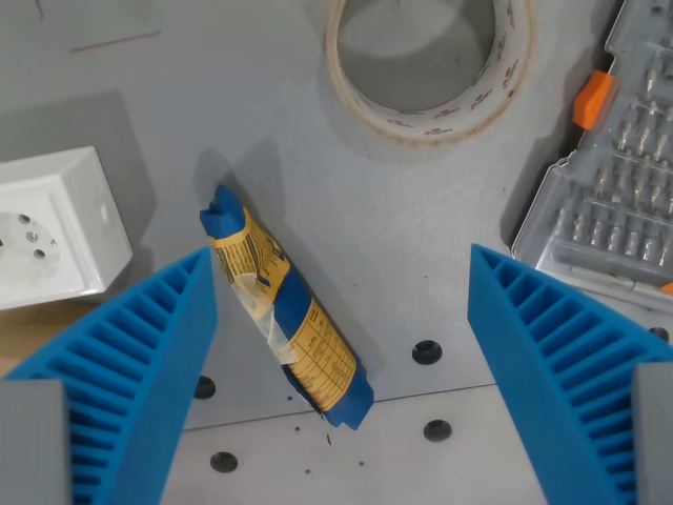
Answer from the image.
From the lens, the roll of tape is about 28.0 cm away.
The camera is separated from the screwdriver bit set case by 32.6 cm.
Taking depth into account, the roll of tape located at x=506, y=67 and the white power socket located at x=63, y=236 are 21.2 cm apart.
